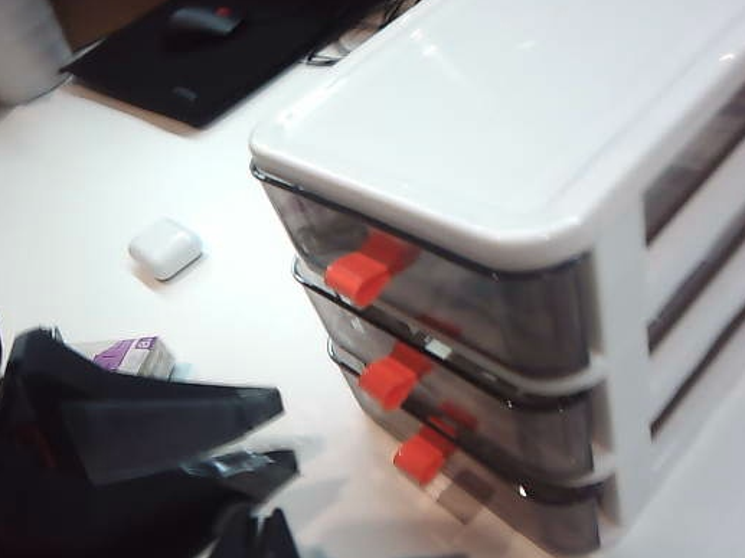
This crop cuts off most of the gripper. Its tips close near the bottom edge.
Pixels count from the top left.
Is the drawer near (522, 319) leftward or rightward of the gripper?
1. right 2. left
1
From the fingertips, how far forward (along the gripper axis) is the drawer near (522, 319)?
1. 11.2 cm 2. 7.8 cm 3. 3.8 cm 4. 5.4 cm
2
